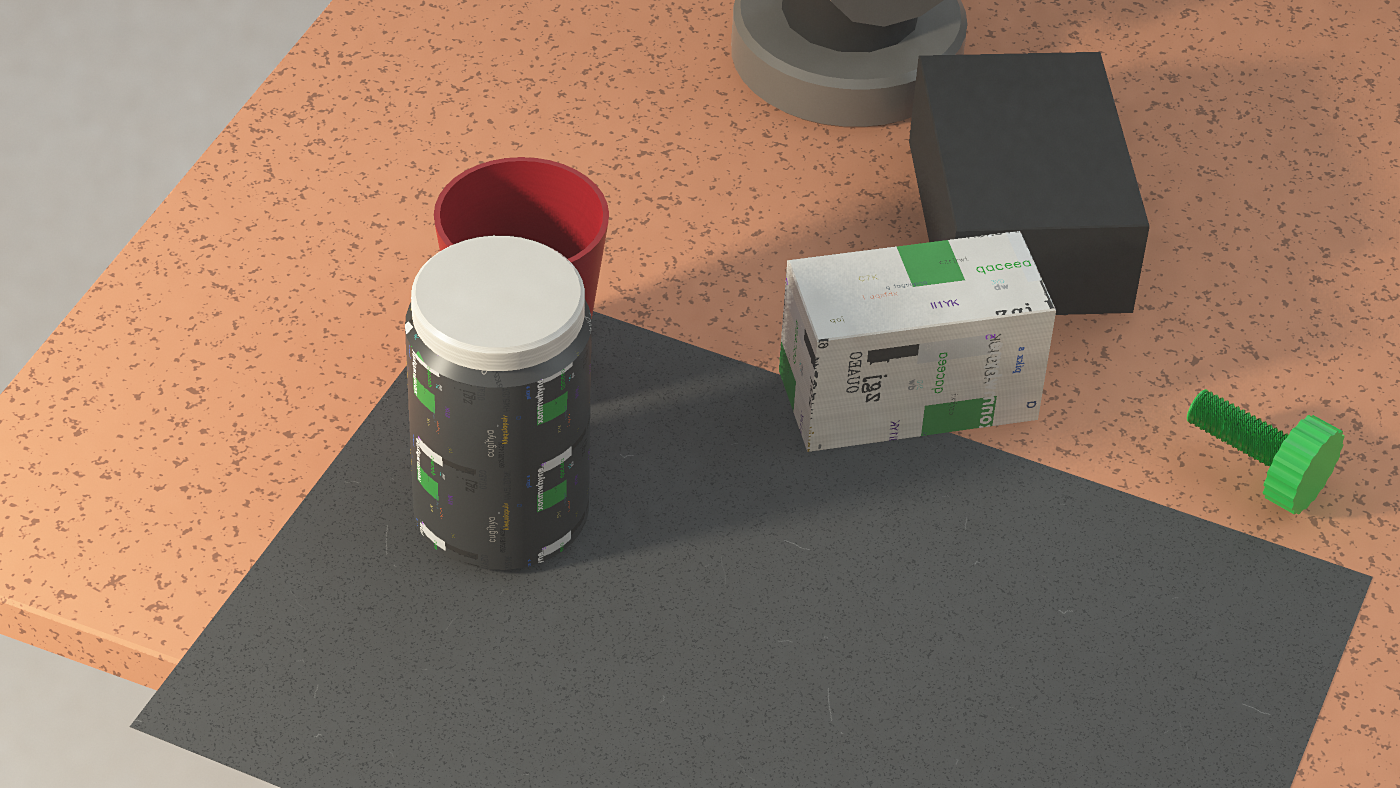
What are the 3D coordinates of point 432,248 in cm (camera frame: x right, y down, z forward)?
(-14.5, -7.9, 160.2)

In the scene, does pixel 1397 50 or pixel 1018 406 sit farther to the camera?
pixel 1397 50

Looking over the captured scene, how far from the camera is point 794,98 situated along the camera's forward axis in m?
1.679

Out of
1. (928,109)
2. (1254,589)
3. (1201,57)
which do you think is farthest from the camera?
(1201,57)

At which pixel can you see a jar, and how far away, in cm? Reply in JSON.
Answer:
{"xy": [499, 402], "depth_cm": 134.9}

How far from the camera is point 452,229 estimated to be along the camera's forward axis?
1.477 meters

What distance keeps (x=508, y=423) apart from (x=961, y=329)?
9.67 inches

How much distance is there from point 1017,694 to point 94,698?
1105 mm

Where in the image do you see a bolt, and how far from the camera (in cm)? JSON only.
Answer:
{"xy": [1284, 454], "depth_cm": 145.8}

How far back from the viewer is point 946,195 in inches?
61.36

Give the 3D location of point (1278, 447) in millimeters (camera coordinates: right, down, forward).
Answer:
(289, 27, 1475)

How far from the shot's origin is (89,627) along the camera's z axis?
4.602ft

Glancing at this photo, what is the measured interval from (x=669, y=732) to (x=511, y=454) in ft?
0.487

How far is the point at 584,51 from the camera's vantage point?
172.9 cm

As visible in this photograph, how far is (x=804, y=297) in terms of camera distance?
4.817 ft

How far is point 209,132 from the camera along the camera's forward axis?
9.159 ft

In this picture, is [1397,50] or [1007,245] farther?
[1397,50]

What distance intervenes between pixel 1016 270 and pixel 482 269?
0.939 feet

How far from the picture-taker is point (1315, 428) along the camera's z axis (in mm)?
1461
